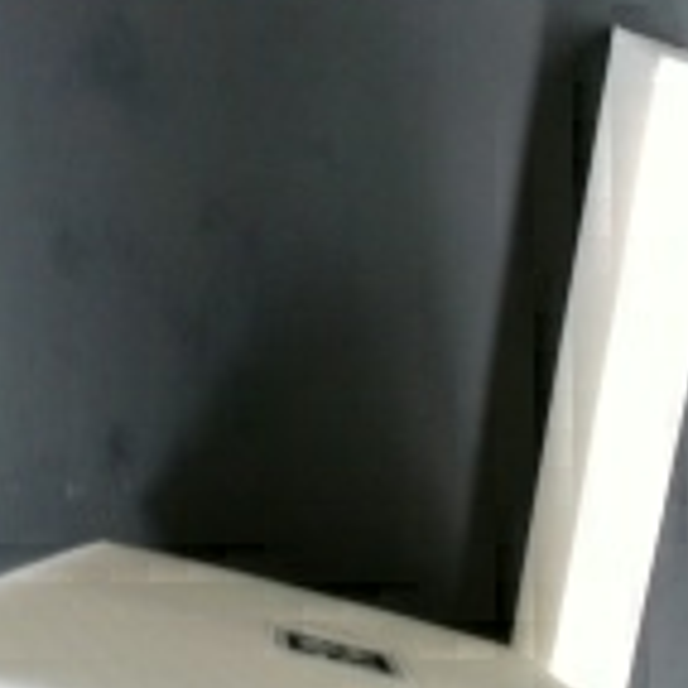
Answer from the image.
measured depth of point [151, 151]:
19.9 cm
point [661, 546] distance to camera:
22.5 cm
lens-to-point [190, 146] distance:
19.9 cm
